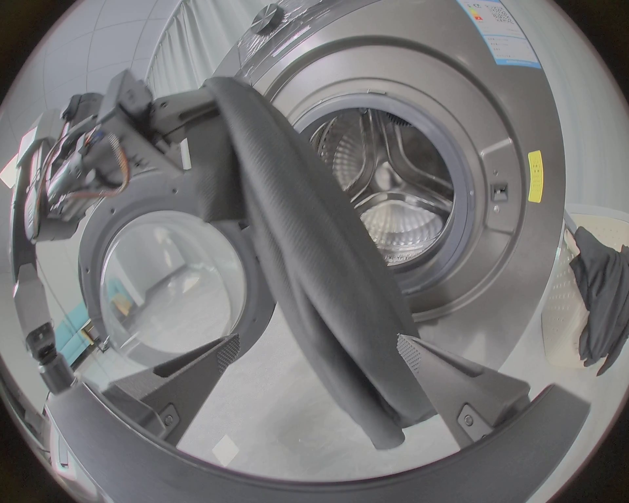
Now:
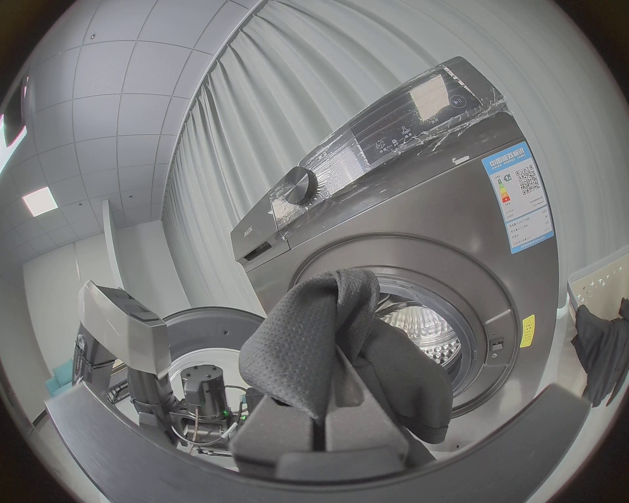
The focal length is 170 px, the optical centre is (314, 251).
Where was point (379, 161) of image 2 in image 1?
out of view
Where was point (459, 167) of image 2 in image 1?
out of view
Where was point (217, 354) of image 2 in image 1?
[163, 218]
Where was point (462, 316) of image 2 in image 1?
[453, 138]
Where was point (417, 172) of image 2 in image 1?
out of view
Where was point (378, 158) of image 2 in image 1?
out of view
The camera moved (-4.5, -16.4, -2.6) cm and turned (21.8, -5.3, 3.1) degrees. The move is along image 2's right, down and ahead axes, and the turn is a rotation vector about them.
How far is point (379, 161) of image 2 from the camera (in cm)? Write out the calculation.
In image 1: out of view, so can't triangulate
Estimated depth ~ 17.9 cm
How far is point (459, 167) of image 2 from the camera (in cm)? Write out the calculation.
In image 1: out of view, so can't triangulate
Estimated depth ~ 13.7 cm
